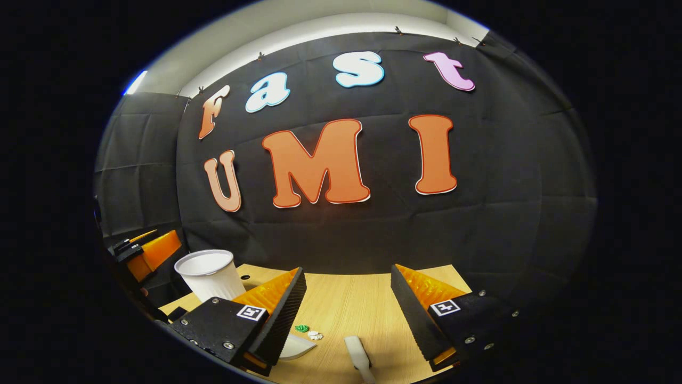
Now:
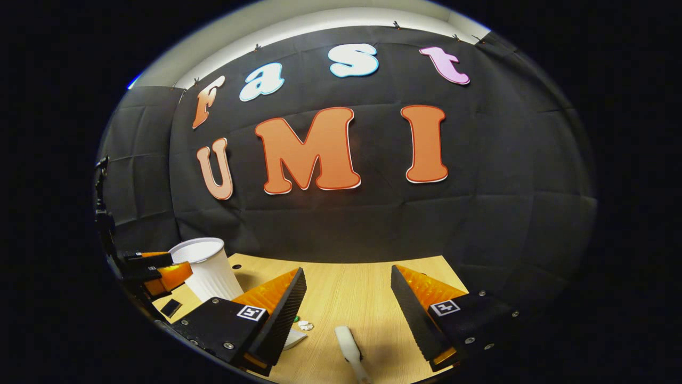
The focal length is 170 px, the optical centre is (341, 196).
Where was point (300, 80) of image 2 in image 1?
[306, 90]
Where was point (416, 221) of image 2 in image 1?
[426, 232]
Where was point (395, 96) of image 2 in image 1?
[402, 105]
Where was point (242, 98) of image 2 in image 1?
[248, 109]
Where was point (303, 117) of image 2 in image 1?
[311, 129]
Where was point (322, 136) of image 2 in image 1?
[330, 149]
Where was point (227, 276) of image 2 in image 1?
[236, 288]
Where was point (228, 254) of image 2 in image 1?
[236, 265]
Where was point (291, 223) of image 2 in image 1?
[301, 236]
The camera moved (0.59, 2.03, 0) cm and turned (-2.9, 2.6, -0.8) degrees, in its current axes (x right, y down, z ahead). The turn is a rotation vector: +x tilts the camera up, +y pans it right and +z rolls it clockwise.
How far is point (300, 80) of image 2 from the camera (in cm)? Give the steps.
Same point in image 1: (306, 90)
Lens distortion: too large to triangulate
Estimated depth ~ 47.7 cm
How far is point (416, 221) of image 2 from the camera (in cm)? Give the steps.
Same point in image 1: (426, 232)
Lens distortion: too large to triangulate
Estimated depth ~ 55.6 cm
